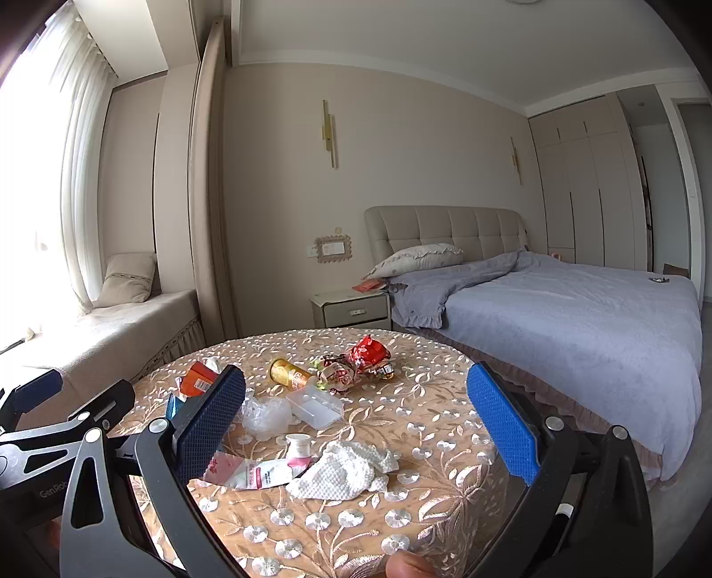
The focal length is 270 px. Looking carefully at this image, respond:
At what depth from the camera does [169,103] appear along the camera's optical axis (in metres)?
1.140

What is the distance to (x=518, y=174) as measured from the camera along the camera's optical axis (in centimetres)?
263.6

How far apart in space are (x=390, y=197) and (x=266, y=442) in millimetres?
2118

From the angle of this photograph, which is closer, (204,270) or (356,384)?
(356,384)

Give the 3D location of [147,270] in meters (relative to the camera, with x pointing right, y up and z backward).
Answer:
(-1.201, 0.122, -1.244)

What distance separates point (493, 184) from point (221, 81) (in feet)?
8.983

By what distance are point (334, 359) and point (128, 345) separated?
1.902 ft

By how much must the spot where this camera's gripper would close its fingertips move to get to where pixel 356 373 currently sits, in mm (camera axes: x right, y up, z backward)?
(1, -106, -337)

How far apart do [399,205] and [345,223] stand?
49.8 centimetres

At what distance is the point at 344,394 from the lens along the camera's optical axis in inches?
17.76

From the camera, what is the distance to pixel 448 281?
148.1cm

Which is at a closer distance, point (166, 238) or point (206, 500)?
point (206, 500)

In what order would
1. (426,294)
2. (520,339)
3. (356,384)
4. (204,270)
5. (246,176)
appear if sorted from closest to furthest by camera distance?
(356,384) → (520,339) → (204,270) → (426,294) → (246,176)

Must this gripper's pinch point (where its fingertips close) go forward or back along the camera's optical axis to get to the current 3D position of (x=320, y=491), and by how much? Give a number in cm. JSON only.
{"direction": "forward", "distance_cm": 9.6}

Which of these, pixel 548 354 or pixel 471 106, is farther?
pixel 471 106

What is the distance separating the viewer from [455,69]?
2.054 meters

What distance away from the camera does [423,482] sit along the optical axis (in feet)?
0.767

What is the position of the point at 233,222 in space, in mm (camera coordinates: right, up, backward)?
(-859, 493, -1764)

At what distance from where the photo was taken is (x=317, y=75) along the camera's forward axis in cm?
180.1

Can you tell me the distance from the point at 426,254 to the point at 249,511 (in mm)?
1742

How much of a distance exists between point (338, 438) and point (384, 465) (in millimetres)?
104

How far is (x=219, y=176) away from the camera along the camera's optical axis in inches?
61.44

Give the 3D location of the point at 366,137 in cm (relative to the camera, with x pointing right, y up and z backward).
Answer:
(9.7, 129.1, -202.3)

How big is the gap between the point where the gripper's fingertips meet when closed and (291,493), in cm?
22.2

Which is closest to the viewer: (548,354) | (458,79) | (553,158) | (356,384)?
(356,384)

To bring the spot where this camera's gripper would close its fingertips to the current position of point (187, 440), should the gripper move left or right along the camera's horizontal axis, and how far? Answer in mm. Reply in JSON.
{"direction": "left", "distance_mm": 53}

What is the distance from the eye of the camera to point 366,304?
71.59 inches
